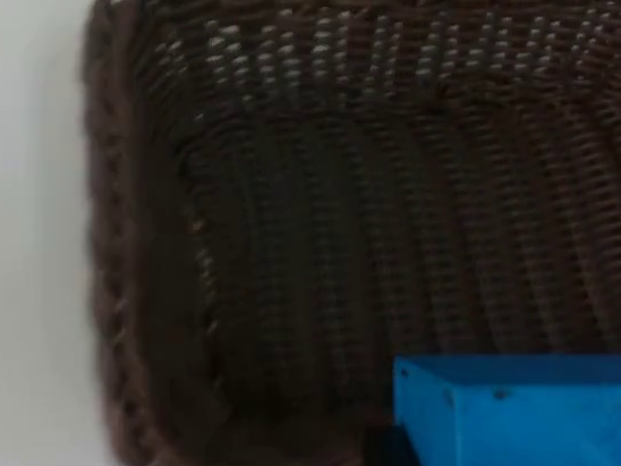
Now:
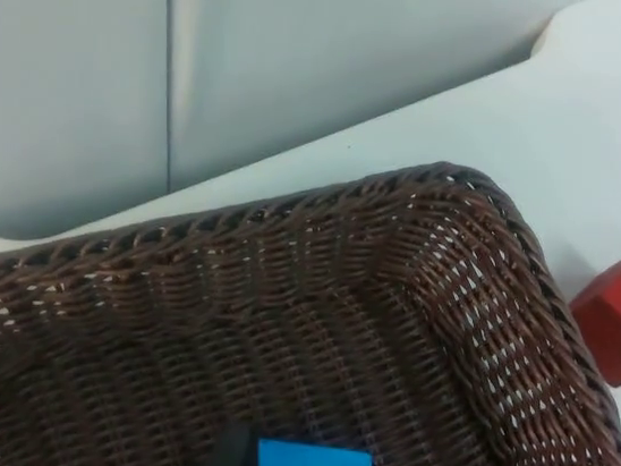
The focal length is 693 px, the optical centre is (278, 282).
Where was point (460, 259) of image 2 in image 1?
out of view
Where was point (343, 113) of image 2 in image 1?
out of view
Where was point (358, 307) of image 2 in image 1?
[581, 119]
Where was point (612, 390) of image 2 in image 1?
out of view
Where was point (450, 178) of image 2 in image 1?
out of view
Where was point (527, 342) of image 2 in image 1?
out of view
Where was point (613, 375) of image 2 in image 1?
out of view
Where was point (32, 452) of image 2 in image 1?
[229, 199]
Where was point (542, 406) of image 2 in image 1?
out of view
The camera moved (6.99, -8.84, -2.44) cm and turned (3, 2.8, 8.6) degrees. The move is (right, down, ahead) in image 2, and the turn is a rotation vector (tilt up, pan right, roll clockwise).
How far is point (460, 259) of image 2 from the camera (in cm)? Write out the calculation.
Same point in image 1: out of view, so can't triangulate
Estimated depth ~ 33.5 cm
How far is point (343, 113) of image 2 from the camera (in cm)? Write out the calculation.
Same point in image 1: out of view, so can't triangulate
Estimated depth ~ 45.6 cm
